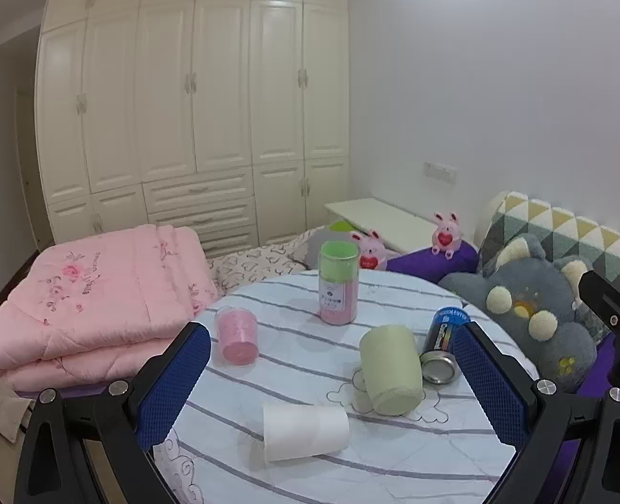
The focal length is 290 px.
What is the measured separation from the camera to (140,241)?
4.114 ft

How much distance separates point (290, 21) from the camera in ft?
5.356

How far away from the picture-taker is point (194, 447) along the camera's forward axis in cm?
27.0

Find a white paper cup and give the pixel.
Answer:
[306, 432]

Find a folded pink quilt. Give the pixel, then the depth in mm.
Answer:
[93,298], 799 mm

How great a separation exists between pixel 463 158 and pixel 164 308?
4.749 feet

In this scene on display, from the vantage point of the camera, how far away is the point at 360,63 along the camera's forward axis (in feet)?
5.937

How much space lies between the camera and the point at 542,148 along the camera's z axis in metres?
0.857

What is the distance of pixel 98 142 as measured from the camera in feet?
4.799

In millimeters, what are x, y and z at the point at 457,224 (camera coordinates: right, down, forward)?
(535, -99, 972)

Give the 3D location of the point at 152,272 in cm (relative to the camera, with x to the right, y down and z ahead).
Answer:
(-60.8, 8.4, 101.7)

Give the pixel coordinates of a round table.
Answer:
(318, 489)

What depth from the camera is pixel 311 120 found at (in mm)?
2018

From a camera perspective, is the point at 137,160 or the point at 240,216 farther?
the point at 240,216

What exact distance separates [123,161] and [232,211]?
868mm

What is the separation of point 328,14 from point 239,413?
2.427 m

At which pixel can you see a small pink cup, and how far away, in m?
[237,336], 0.394 m

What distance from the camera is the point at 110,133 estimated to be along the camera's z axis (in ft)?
4.861

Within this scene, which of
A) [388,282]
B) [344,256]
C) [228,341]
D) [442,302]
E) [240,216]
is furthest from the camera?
[240,216]

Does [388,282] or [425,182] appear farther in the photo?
[425,182]

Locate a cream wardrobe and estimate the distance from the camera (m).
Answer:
[193, 106], 1.656 m

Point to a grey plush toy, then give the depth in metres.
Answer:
(523, 312), 0.708 metres

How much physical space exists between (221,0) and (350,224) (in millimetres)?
1779
